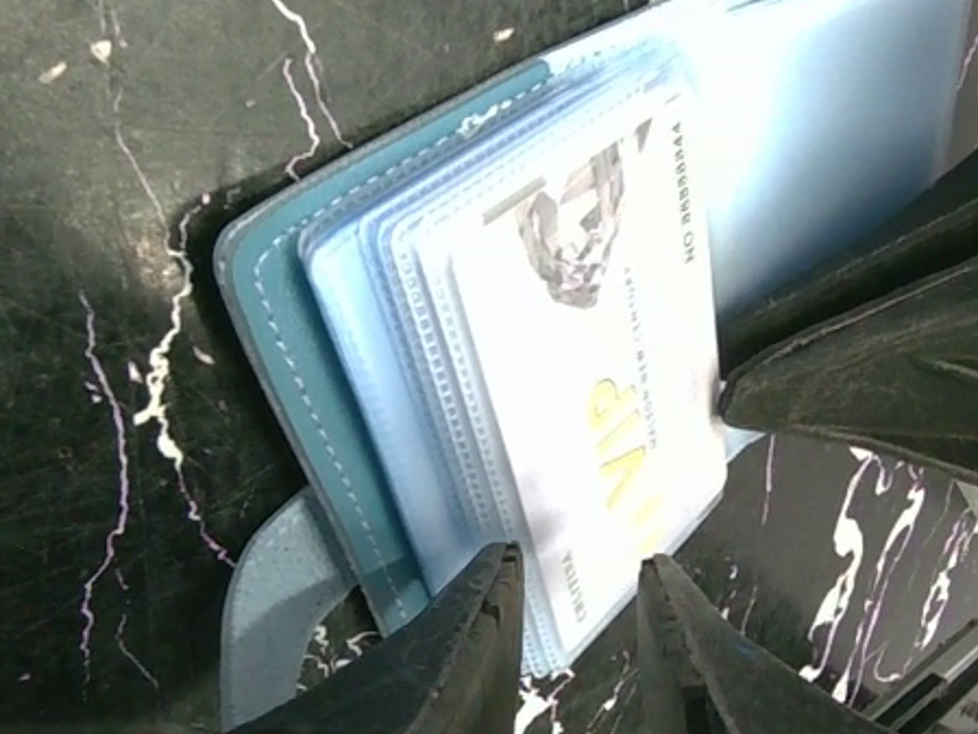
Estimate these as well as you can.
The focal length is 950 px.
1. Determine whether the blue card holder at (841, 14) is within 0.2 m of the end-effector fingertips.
yes
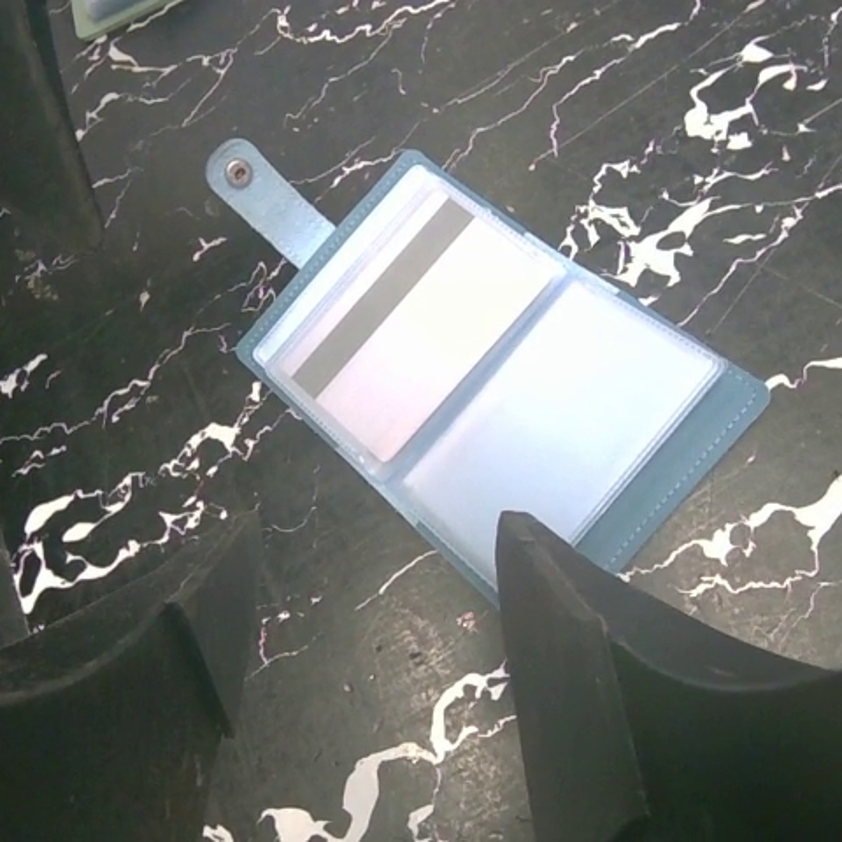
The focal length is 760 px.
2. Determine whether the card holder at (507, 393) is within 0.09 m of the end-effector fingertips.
no
